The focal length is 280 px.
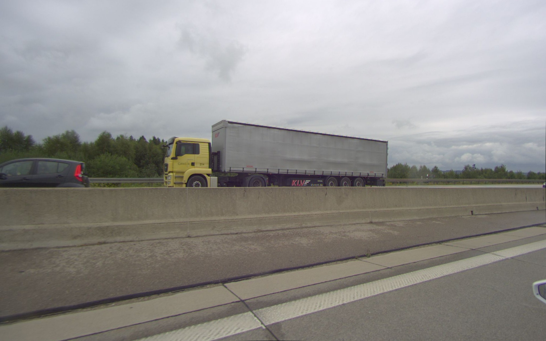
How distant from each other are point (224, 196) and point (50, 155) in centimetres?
4134

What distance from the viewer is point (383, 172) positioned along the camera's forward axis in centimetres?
2232

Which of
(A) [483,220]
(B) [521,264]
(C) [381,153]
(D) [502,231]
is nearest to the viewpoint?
(B) [521,264]

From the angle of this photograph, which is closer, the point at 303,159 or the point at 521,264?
the point at 521,264

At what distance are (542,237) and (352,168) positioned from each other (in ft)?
46.3

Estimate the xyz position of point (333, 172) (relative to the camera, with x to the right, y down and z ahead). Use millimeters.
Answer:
(4166, 7, 19954)

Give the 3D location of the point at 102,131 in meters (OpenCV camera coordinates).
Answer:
(-28.90, -6.66, 46.89)

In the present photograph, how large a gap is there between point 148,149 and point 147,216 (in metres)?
54.0

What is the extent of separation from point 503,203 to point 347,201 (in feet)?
27.2

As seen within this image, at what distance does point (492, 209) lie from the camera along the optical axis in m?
11.0

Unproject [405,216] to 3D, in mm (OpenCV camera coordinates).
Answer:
(4018, 1289, 8606)

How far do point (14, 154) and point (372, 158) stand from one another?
41993 mm

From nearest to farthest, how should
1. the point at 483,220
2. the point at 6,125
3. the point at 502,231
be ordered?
the point at 502,231
the point at 483,220
the point at 6,125

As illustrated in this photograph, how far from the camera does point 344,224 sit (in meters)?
7.24

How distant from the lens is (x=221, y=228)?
232 inches

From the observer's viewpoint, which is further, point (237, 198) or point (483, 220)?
point (483, 220)

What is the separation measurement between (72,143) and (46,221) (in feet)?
172

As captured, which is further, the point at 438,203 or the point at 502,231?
the point at 438,203

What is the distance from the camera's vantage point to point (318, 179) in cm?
1925

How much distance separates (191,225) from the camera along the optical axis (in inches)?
221

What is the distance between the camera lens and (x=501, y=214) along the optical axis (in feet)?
33.4

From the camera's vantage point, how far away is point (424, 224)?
25.5 feet

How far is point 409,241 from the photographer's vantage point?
6.03m
